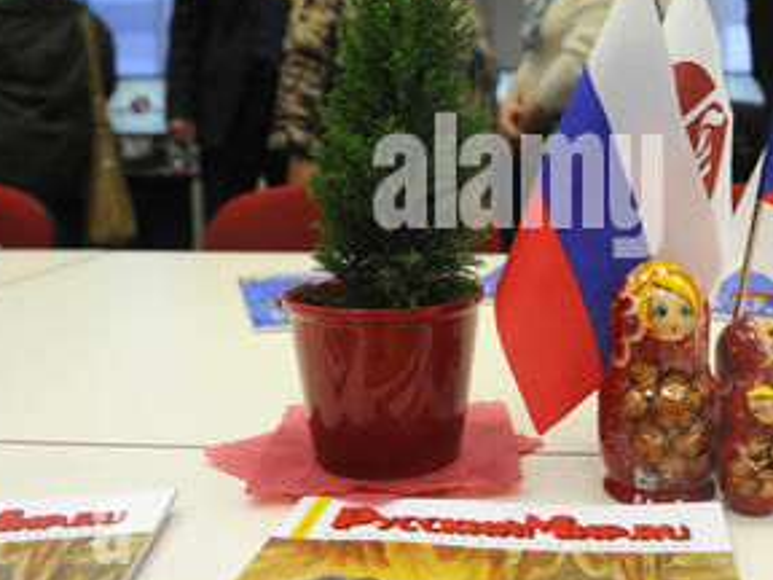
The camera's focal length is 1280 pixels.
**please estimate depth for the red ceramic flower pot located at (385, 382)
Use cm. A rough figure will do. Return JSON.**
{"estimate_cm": 64}

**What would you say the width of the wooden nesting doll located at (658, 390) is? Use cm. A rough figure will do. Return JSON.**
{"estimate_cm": 5}

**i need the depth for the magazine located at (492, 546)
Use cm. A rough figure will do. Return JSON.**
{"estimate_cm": 58}

